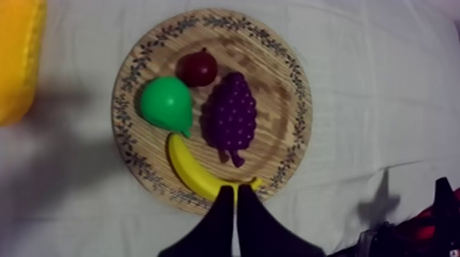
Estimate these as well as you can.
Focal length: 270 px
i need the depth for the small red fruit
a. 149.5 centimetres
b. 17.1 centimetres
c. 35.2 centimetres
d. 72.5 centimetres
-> c.
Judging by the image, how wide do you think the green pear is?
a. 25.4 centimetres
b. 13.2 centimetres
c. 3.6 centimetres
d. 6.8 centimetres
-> d.
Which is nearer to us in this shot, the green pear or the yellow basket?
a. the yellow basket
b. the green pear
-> a.
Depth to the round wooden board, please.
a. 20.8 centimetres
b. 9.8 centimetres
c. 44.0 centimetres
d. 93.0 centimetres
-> c.
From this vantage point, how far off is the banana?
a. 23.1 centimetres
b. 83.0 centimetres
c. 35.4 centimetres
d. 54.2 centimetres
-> c.
